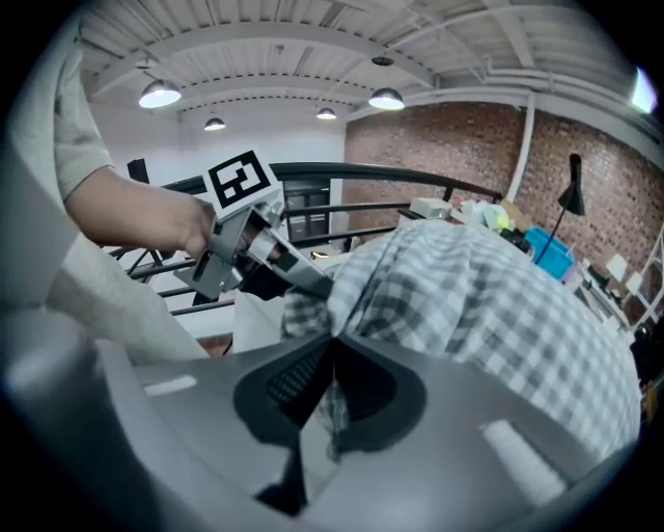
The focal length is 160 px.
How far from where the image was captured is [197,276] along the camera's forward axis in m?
0.14

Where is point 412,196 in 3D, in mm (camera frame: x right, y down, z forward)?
(1789, -1409, 3206)

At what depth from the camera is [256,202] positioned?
5.08 inches

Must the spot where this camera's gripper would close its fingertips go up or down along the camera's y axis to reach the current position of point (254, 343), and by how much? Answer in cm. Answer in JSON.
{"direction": "down", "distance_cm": 9.2}

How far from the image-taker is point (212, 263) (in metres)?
0.13

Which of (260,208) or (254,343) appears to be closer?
(260,208)

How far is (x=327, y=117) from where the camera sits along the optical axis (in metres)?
3.54

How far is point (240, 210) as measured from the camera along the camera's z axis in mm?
120

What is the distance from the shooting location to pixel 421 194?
2967 millimetres

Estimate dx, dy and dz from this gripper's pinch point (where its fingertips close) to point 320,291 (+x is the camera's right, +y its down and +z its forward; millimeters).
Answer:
(-8, -18, 58)

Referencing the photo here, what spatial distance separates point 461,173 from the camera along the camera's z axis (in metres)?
2.04

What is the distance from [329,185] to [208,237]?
6.81 metres

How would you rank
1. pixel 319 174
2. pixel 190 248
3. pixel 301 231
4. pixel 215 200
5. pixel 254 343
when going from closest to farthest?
pixel 215 200 → pixel 190 248 → pixel 254 343 → pixel 319 174 → pixel 301 231

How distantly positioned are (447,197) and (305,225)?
563.4 cm

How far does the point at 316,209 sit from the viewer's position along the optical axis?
79.1cm

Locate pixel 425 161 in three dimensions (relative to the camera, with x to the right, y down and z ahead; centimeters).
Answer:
(189.1, -199.7, 263.2)

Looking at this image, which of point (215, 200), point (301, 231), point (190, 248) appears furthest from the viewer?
point (301, 231)

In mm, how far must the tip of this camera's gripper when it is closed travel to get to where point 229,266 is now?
110

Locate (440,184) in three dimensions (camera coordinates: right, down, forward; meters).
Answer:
(0.810, -0.565, 0.986)

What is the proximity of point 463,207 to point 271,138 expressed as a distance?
19.155 feet

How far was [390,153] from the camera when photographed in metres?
3.46

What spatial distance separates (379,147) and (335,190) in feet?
9.42

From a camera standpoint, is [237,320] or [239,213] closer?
[239,213]

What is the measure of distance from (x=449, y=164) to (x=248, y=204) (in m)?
3.43

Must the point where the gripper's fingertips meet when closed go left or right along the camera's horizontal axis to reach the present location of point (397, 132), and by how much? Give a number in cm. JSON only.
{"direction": "right", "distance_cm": 156.2}

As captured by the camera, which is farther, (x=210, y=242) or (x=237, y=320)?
(x=237, y=320)

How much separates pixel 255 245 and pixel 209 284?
67 mm
